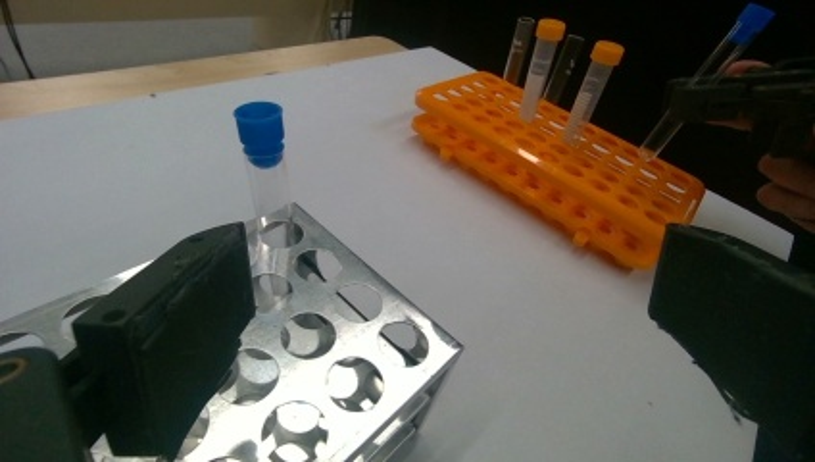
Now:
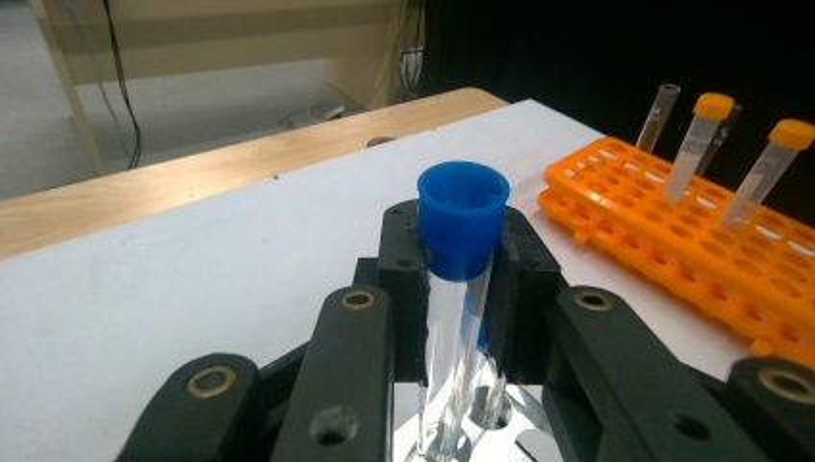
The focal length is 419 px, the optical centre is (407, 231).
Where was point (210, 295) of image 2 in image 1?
[63, 189]
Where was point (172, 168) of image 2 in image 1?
[39, 86]
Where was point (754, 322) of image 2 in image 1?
[579, 219]
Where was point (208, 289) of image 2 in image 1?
[62, 184]
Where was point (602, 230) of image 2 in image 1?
[466, 147]
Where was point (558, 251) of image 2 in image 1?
[425, 168]
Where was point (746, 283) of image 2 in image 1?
[570, 183]
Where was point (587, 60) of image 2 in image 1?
[505, 26]
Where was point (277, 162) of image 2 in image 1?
[162, 87]
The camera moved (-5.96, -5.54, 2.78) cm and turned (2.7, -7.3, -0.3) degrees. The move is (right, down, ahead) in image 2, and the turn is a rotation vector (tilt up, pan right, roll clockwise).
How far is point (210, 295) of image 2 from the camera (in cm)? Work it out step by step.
In image 1: (63, 189)
Lens distortion: small
Corrected for the turn = (63, 189) rotated by (-2.7, 7.3, 0.3) degrees = (145, 210)
Shift in y = 210 − 295 = -85 px
Pixels from centre = 210 − 231 = -21 px
Depth = (focal length × move down − pixels from centre × move ahead) / shift = (419 × (-5.54) − (-21) × 2.78) / (-85) = (-2321.26 − (-58.38)) / (-85) = -2262.88 / (-85) = 26.6 cm
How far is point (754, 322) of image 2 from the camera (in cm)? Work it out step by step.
In image 1: (579, 219)
Lens distortion: small
Corrected for the turn = (579, 219) rotated by (-2.7, 7.3, 0.3) degrees = (645, 240)
Shift in x = 645 − 754 = -109 px
Pixels from centre = 645 − 407 = 238 px
Depth = (focal length × move right − pixels from centre × move ahead) / shift = (419 × (-5.96) − 238 × 2.78) / (-109) = (-2497.24 − 661.64) / (-109) = -3158.88 / (-109) = 29.0 cm
